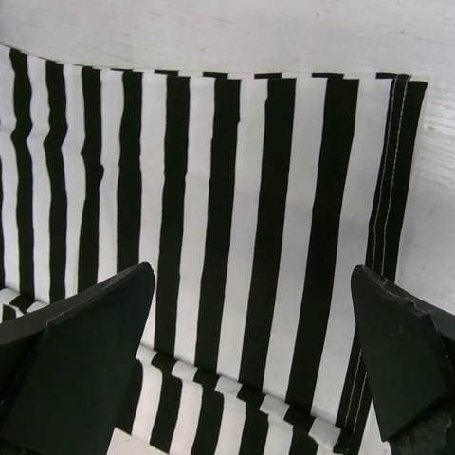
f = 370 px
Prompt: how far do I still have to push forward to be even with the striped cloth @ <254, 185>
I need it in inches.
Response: 4.0 in

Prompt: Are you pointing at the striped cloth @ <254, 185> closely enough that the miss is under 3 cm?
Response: no

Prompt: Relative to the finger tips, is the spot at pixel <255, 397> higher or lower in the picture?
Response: lower

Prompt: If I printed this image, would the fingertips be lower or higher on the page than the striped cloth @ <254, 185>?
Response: lower

